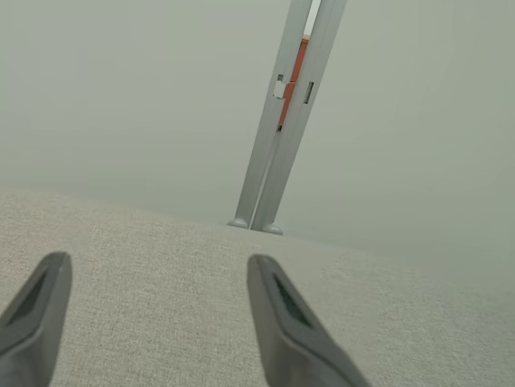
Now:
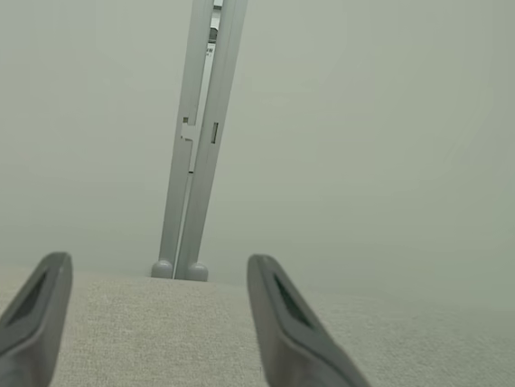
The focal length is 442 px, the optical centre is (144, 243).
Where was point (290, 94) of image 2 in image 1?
[396, 56]
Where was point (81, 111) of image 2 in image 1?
[177, 61]
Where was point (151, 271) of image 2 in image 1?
[227, 223]
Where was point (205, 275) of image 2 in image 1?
[280, 231]
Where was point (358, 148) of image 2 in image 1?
[461, 120]
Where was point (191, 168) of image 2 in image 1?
[280, 127]
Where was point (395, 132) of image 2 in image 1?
[504, 106]
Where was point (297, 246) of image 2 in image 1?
[380, 217]
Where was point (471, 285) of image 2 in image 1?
out of view
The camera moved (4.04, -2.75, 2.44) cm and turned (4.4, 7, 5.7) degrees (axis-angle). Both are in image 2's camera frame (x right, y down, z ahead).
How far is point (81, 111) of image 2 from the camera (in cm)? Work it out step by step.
In image 1: (177, 61)
Lens distortion: small
Corrected for the turn = (177, 61) rotated by (-4.4, -7, -5.7) degrees = (107, 100)
Parallax in x = 107 - 81 = 26 px
Pixels from centre = 107 - 144 = -37 px
Depth = (focal length * move right - pixels from centre * move ahead) / parallax = (442 * 4.04 - (-37) * 2.44) / 26 = (1785.68 - (-90.28)) / 26 = 1875.96 / 26 = 72.2 cm
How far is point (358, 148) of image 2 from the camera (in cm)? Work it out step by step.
In image 1: (461, 120)
Lens distortion: too large to triangulate
Depth: about 77.2 cm
